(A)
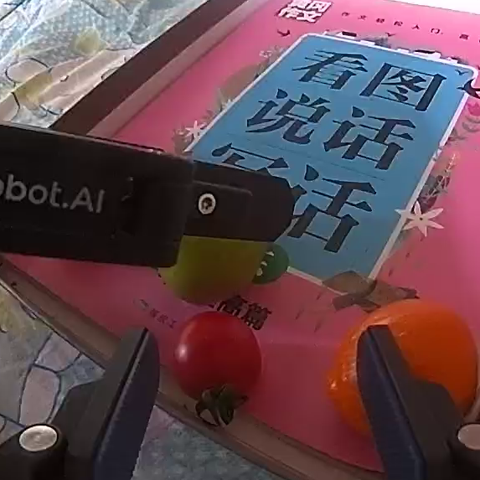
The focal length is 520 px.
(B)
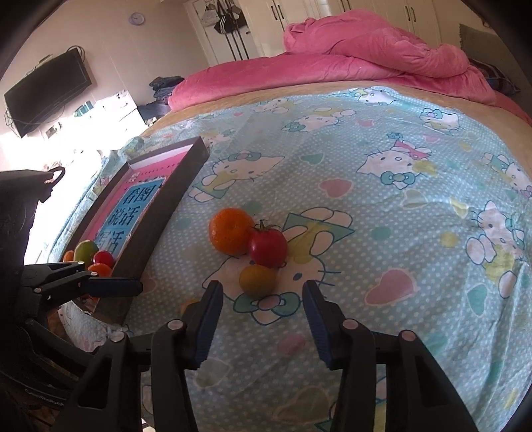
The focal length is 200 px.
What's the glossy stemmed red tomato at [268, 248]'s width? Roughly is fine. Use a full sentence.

The glossy stemmed red tomato at [268, 248] is roughly 29mm across.

